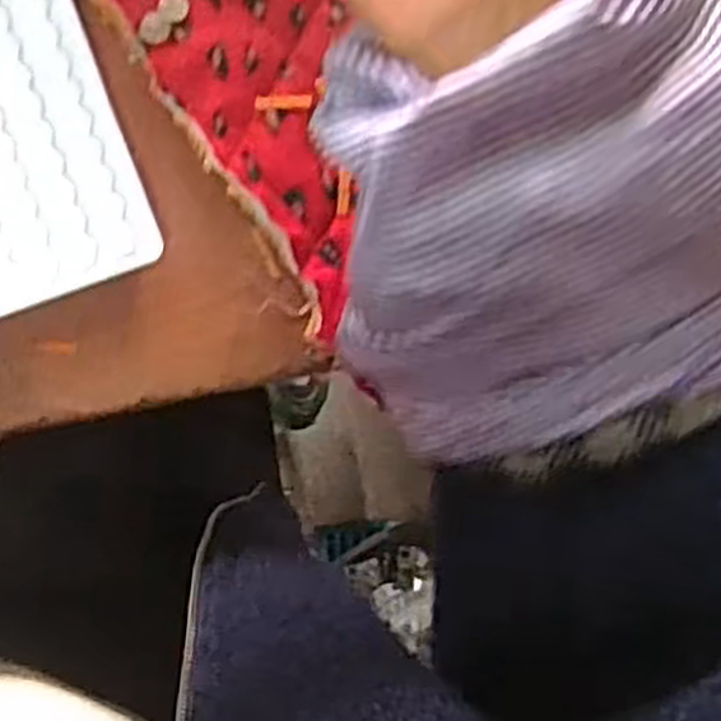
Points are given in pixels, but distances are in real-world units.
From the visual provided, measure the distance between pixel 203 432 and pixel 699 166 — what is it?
39.7 centimetres

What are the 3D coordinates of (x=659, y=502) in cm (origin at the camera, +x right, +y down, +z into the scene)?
(7.9, 4.1, 28.3)

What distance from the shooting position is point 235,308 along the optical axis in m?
0.397

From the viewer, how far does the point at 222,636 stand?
339mm

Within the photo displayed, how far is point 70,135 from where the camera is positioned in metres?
0.380

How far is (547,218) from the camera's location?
0.759 ft

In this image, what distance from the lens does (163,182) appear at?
15.62 inches

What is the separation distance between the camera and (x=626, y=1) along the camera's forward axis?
22.6cm

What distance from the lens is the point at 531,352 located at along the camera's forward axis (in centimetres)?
24.9

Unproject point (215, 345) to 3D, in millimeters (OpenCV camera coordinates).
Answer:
(-60, -5, 392)

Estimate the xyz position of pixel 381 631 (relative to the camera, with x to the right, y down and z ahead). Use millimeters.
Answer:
(6, 88, 310)

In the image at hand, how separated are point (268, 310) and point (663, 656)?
0.202 metres

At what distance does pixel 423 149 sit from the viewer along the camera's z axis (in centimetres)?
23.3

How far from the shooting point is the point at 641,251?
0.246 m
